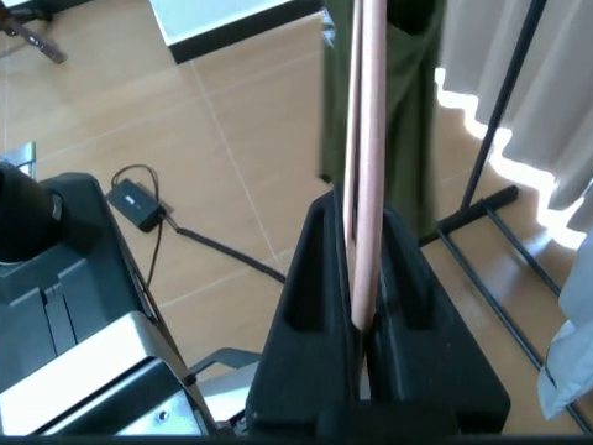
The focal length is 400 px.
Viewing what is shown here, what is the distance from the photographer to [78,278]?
41.5cm

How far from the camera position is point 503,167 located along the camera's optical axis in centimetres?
111.3

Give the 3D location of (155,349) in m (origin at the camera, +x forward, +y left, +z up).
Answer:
(0.369, 0.126, -0.114)

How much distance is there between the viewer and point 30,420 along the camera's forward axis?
1.162 feet

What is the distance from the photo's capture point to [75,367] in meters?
0.367

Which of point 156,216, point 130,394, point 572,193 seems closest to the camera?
point 130,394

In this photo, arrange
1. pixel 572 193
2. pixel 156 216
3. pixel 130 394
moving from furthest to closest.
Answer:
pixel 156 216
pixel 572 193
pixel 130 394

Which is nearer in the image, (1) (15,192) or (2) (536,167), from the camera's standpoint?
(1) (15,192)

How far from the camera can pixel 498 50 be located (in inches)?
36.90

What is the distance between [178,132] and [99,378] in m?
1.247

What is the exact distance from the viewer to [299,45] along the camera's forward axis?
1.570 meters

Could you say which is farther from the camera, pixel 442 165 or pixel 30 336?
pixel 442 165

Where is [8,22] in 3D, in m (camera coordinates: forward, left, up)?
(1.953, 1.340, 0.932)

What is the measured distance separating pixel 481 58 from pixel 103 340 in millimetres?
1121

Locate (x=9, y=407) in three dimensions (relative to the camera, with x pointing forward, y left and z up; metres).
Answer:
(0.364, 0.250, -0.161)

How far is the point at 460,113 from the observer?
1257 millimetres

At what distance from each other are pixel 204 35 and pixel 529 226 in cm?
141.8

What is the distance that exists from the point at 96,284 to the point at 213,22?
155.7 cm

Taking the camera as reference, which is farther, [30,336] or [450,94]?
[450,94]

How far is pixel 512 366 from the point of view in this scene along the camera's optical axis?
0.889 meters

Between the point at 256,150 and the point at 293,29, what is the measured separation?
0.610 meters

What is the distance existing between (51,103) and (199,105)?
0.713 meters

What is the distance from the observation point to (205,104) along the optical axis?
5.000 feet
